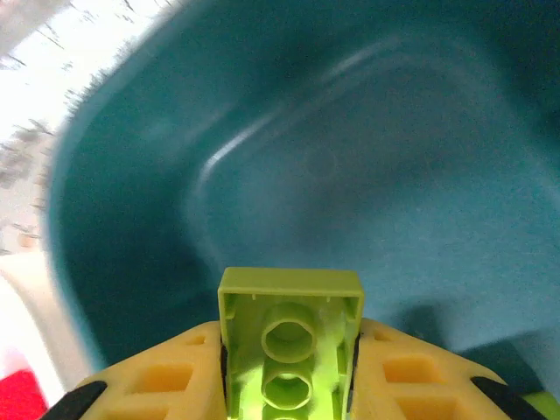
between the light green brick at x=290, y=306 and pixel x=83, y=269 which is further from camera -> Pixel x=83, y=269.
When you look at this picture and think about how far things are from the camera, which would you say is nearer, pixel x=453, y=20 or pixel x=253, y=311? -> Pixel x=253, y=311.
Tell me the distance between the camera and pixel x=360, y=391. -> 7.7 centimeters.
If I'm looking through this camera, how far away is pixel x=430, y=194? -> 12.7 centimeters.
Less than 19 centimeters between the lens and pixel x=344, y=241? True or false? -> True.
